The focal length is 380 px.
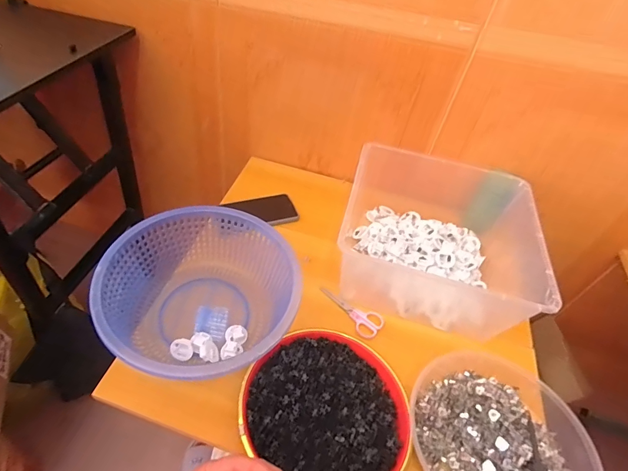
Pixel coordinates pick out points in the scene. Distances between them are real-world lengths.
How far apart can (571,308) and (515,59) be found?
2.458 ft

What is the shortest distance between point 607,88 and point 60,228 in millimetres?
1431

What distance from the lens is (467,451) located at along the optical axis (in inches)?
20.01

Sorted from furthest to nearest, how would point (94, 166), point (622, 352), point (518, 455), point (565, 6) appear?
point (622, 352), point (94, 166), point (565, 6), point (518, 455)

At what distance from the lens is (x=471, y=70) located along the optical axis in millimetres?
675

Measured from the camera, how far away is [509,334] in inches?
26.05

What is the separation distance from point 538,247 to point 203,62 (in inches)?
27.73

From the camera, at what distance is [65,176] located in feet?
2.37

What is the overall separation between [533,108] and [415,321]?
1.403 feet

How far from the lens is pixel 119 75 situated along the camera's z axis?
0.79m

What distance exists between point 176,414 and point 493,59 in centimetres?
75.0

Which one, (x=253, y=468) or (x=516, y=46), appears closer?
(x=253, y=468)

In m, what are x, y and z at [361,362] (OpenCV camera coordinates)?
(0.066, 0.183, 0.555)

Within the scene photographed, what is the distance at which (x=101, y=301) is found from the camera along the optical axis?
46.7 centimetres

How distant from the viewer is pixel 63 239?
3.927 feet

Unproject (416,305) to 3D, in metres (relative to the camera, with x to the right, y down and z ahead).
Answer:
(0.165, 0.115, 0.641)

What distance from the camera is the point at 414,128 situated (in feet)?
2.53

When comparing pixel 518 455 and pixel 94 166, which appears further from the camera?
pixel 94 166

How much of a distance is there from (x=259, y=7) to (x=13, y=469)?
0.99 m

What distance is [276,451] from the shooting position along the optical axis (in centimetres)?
45.0

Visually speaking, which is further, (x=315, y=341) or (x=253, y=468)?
(x=315, y=341)

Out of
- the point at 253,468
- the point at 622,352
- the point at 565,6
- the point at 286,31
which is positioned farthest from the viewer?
the point at 622,352

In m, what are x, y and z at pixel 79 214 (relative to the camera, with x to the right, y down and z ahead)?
(-0.796, -0.071, 1.208)
